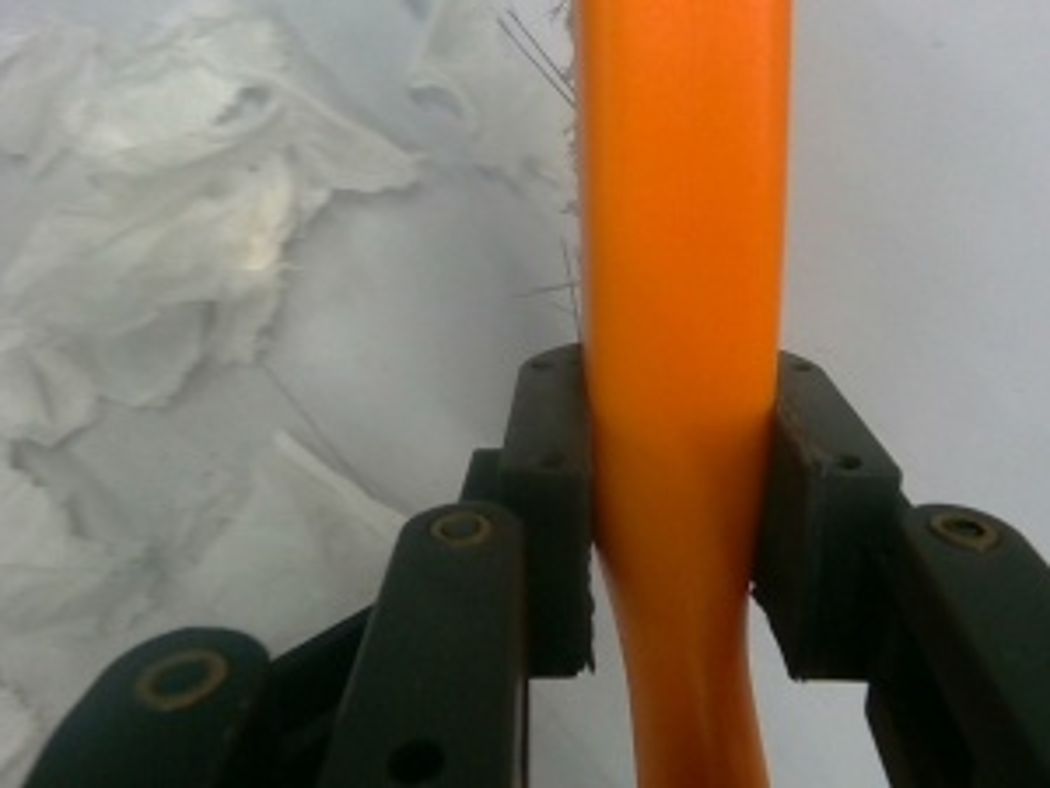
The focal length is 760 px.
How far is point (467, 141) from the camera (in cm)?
20.0
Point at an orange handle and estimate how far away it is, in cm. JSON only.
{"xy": [684, 8], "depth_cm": 7.6}
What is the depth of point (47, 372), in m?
0.18
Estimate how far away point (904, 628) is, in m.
0.07
